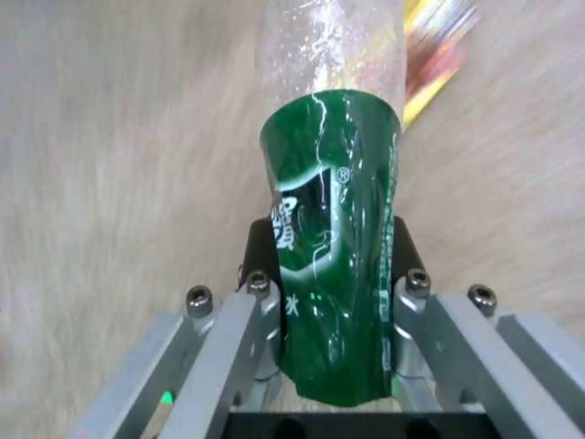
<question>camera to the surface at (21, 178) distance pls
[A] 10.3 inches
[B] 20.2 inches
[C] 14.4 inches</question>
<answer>A</answer>
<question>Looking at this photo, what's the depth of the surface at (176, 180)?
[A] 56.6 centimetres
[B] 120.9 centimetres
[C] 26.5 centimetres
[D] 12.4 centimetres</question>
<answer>C</answer>
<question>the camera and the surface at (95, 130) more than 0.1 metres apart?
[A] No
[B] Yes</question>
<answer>B</answer>
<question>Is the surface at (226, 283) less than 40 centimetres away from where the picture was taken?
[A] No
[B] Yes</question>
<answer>B</answer>
